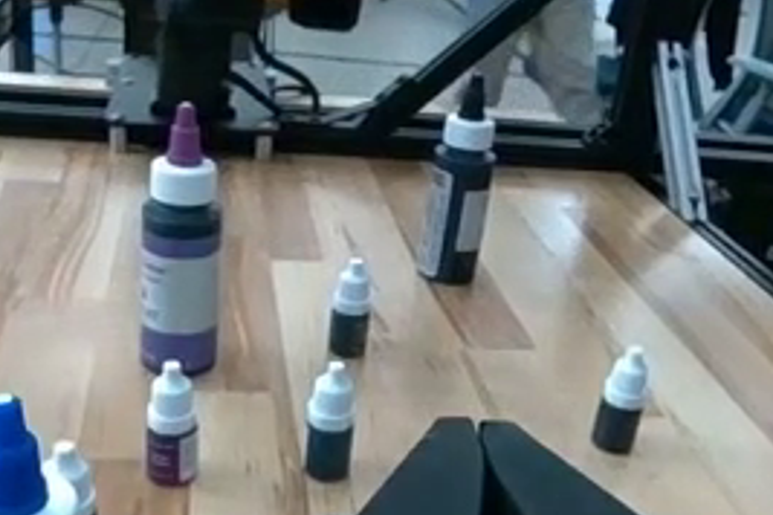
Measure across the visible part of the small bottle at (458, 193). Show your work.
Real span ≈ 12.2 cm
Edge pixels: (446, 283), (475, 77)
Span in pixels = √((475 − 446)² + (283 − 77)²) = 208 px
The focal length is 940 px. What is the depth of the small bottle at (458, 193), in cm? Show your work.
Distance = focal length × real span ÷ span in pixels = 940 × 12.2 ÷ 208 = 55.1 cm
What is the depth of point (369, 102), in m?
0.76
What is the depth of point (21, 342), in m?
0.44
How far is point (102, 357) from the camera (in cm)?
43.5
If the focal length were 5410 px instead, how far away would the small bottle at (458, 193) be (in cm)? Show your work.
Distance = focal length × real span ÷ span in pixels = 5410 × 12.2 ÷ 208 = 317.3 cm
